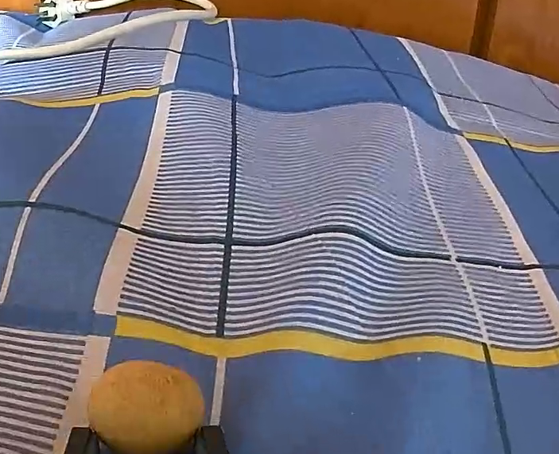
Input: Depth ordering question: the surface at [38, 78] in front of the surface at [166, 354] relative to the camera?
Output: no
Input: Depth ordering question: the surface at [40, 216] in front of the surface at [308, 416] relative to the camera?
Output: no
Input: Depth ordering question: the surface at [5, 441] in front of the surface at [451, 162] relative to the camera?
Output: yes
